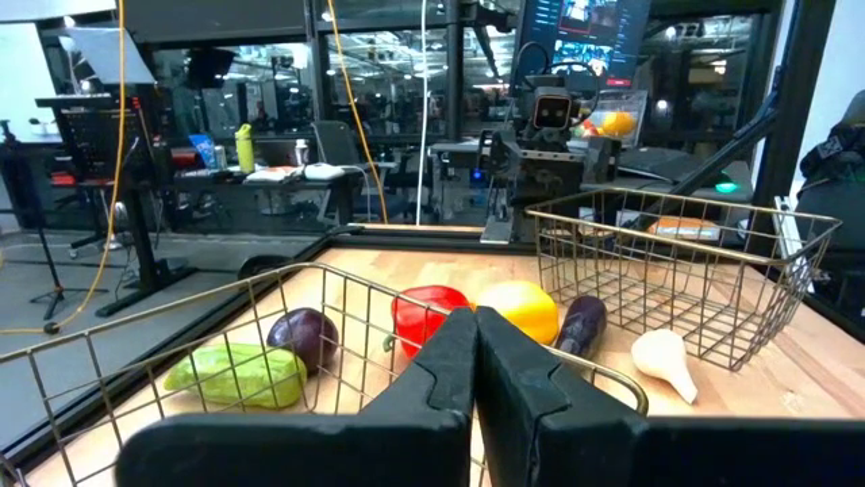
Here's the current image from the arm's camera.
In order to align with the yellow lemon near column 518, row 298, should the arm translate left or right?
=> right
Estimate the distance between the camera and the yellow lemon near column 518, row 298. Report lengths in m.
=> 0.444
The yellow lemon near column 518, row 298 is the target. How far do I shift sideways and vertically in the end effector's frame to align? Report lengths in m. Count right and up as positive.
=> [0.071, -0.145]
